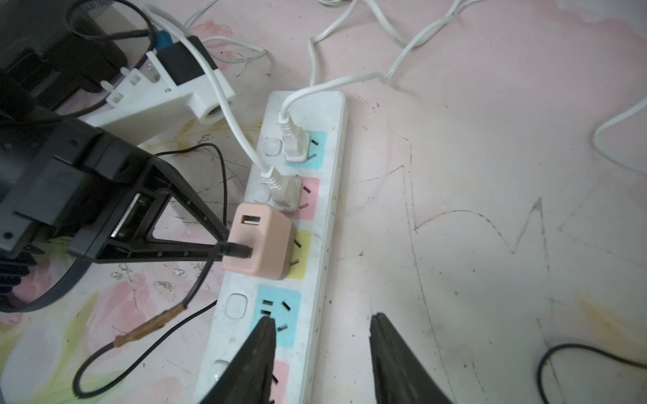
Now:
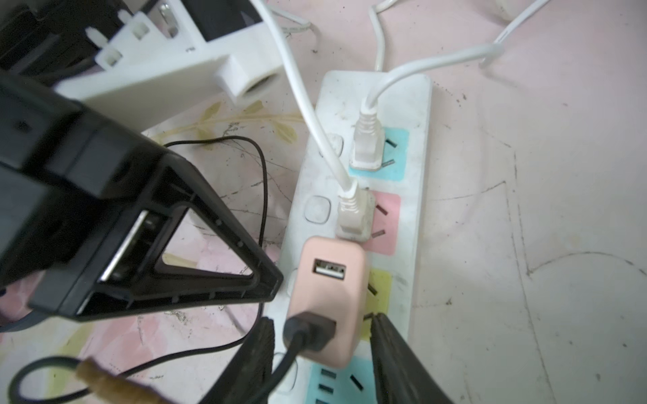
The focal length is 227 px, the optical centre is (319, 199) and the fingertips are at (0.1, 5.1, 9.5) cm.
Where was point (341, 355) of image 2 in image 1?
[253, 266]
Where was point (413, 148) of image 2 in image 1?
[329, 144]
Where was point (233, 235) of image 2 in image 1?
[199, 212]
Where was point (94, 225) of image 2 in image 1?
[106, 202]
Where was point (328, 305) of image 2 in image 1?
[248, 240]
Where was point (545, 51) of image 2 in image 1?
[436, 68]
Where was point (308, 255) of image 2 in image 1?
[238, 214]
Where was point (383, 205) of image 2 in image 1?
[307, 186]
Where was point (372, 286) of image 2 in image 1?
[298, 241]
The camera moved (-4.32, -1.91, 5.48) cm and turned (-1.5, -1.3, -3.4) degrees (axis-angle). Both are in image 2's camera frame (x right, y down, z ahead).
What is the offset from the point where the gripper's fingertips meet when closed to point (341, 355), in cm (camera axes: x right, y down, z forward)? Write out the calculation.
Same point in image 1: (253, 266)
Lens distortion: small
With the camera's turn undone = (253, 266) rotated by (1.5, 1.3, 3.4) degrees = (255, 255)
Shift in y = 255 − 355 = -100 px
Pixels from centre = 255 − 199 = 56 px
Depth = (focal length × move down − pixels from centre × move ahead) / shift = (227 × (-1.91) − 56 × 5.48) / (-100) = (-433.57 − 306.88) / (-100) = -740.45 / (-100) = 7.4 cm
Right of the camera ≈ 0.7 cm
Down from the camera ≈ 4.7 cm
From the fingertips = (right, down, depth) − fingertips = (0.7, 4.7, 7.4) − (0.1, 5.1, 9.5) = (0.6, -0.4, -2.1) cm
Would closing now pinch that exact spot? maybe
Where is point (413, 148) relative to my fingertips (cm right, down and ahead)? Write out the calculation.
Same point in image 1: (329, 144)
Lens distortion: small
With the camera's turn undone = (329, 144) rotated by (1.5, 1.3, 3.4) degrees = (338, 138)
Shift in x = 338 − 413 = -75 px
Pixels from centre = 338 − 319 = 19 px
Depth = (focal length × move right − pixels from centre × move ahead) / shift = (227 × (-4.32) − 19 × 5.48) / (-75) = (-980.64 − 104.12) / (-75) = -1084.76 / (-75) = 14.5 cm
Right of the camera ≈ 6.0 cm
Down from the camera ≈ -3.0 cm
From the fingertips = (right, down, depth) − fingertips = (6.0, -3.0, 14.5) − (0.1, 5.1, 9.5) = (5.9, -8.1, 5.0) cm
Would closing now pinch that exact spot? no
